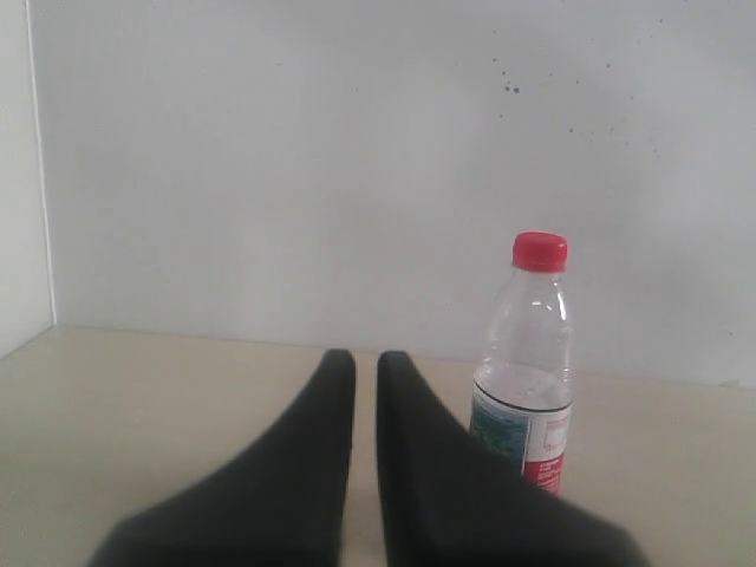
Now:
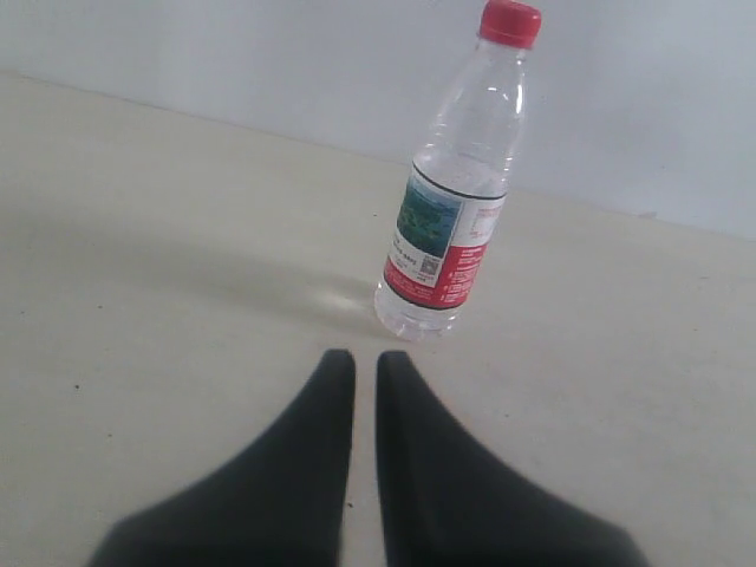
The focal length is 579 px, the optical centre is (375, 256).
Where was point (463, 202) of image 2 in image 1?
[530, 417]
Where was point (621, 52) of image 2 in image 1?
[656, 235]
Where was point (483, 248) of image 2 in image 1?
[560, 459]
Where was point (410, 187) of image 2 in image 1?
[475, 404]
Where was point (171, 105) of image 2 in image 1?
[247, 339]
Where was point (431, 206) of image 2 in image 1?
[500, 423]
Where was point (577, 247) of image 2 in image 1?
[662, 431]
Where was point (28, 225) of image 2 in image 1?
[126, 480]
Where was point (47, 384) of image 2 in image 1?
out of view
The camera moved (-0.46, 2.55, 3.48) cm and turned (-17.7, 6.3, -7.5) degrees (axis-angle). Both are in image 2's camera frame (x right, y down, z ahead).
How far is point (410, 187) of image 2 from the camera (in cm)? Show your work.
Match in image 1: (475, 404)
Lens distortion: small
Without the rotation = (475, 404) rotated by (17.7, -6.3, 7.5) degrees = (400, 229)
Disparity in y = 229 − 187 = 42 px
Pixels from centre = 229 − 256 = -27 px
Depth = (focal length × move down − pixels from centre × move ahead) ÷ disparity = (579 × 2.55 − (-27) × 3.48) ÷ 42 = (1476.45 − (-93.96)) ÷ 42 = 1570.41 ÷ 42 = 37.4 cm
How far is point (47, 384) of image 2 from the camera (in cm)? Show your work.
Match in image 1: out of view, so can't triangulate
Depth ≈ 33.4 cm
